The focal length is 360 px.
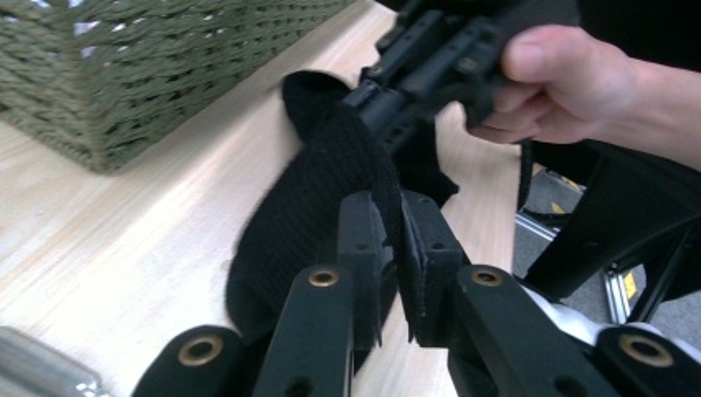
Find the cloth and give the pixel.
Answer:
[314, 194]

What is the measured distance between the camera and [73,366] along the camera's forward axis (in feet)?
0.425

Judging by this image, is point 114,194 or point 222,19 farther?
point 222,19

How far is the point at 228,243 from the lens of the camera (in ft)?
0.594

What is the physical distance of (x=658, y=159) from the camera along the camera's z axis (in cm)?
30.4

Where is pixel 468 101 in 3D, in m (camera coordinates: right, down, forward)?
(0.055, -0.045, 0.167)

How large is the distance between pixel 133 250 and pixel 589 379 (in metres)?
0.176

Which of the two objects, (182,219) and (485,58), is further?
(182,219)

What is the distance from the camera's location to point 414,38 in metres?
0.172

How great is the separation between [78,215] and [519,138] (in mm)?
241

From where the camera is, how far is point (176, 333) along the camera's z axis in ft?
0.489

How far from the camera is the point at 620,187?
357 millimetres

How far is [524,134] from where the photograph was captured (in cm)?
21.7

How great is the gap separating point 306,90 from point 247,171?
2.85 inches

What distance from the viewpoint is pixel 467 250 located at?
9.18 inches

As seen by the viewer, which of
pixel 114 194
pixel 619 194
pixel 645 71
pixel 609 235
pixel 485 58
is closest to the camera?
pixel 485 58

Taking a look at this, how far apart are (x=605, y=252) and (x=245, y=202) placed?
0.412 m

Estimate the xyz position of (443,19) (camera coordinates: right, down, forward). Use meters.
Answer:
(0.046, -0.089, 0.176)
